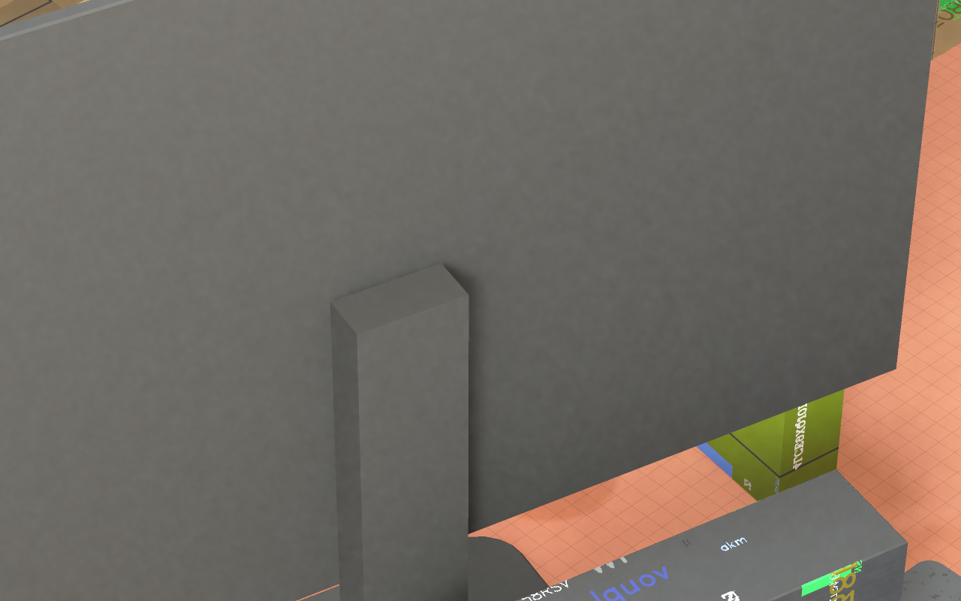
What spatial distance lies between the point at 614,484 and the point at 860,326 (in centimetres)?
19.0

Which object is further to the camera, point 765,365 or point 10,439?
point 765,365

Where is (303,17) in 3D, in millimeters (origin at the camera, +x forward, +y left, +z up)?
(1330, 72, 114)

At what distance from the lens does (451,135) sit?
4.627 feet

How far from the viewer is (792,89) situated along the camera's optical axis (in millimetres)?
1502

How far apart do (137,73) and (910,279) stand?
2.293 feet

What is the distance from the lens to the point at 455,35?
1.378m

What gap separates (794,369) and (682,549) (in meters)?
0.168

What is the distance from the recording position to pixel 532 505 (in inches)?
62.15

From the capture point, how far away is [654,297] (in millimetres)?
1537

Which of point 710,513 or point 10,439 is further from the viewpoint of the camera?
point 710,513

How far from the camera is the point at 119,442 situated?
1.416 meters

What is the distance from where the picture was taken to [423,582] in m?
1.529

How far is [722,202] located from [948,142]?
49.5 cm

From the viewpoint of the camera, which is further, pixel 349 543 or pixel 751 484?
pixel 751 484

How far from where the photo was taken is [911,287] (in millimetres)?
1879

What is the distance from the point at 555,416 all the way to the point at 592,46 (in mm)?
209

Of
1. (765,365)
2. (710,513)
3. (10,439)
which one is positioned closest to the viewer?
(10,439)

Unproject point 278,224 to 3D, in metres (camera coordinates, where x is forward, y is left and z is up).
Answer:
(1.389, 0.085, 0.032)

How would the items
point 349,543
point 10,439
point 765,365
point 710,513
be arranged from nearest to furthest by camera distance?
1. point 10,439
2. point 349,543
3. point 765,365
4. point 710,513

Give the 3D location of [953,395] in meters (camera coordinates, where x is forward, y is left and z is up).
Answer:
(1.807, -0.260, -0.052)

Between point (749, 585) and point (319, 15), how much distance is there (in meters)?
0.333

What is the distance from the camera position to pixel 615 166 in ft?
4.830
